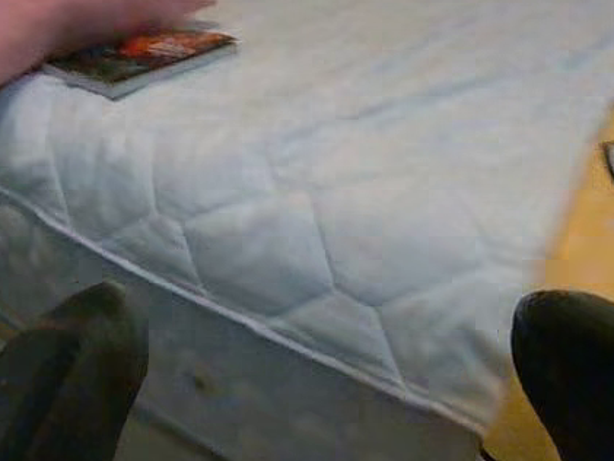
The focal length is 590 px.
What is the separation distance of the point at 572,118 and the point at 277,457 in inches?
14.16

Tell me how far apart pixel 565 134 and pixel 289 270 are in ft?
0.795

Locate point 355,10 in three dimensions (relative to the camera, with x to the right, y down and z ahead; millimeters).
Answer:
(67, -311, 841)

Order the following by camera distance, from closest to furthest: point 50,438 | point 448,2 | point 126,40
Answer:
point 50,438
point 126,40
point 448,2

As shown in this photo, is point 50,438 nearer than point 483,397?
Yes

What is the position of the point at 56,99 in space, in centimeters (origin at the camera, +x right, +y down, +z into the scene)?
(-25.2, -13.0, 57.8)

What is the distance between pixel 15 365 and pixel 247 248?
347mm

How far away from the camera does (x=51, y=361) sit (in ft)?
0.225

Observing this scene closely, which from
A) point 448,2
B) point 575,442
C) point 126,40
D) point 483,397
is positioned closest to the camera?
point 575,442

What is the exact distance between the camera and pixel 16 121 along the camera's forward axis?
57.8 centimetres

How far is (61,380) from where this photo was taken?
6.6 cm

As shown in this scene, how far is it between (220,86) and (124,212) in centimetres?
17.9

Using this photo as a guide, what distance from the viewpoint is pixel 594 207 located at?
1.211 feet

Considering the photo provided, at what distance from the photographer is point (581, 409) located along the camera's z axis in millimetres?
84

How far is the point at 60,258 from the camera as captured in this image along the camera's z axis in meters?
0.536

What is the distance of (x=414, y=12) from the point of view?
81.7 centimetres

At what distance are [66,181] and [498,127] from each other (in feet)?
1.227

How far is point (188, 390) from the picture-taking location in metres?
0.484

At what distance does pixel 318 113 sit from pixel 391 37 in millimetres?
248

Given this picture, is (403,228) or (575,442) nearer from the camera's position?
(575,442)

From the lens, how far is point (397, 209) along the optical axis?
39.7 cm

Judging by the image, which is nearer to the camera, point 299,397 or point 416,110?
point 299,397

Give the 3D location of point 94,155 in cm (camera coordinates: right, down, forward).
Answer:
(-18.9, -6.6, 51.1)
